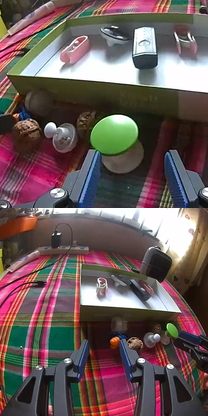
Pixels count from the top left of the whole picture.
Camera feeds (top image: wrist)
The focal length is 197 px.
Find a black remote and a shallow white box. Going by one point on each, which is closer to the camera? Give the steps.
Black remote: at (144, 46), depth ≈ 20.8 cm
Shallow white box: at (202, 109), depth ≈ 14.1 cm
Depths: 14.1 < 20.8
Closer: shallow white box
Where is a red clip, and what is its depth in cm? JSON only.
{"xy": [184, 40], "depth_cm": 22.2}
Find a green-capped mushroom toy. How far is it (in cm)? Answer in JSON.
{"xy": [115, 136], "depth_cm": 13.0}
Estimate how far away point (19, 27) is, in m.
0.43
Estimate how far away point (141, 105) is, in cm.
16.5
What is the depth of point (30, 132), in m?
0.16
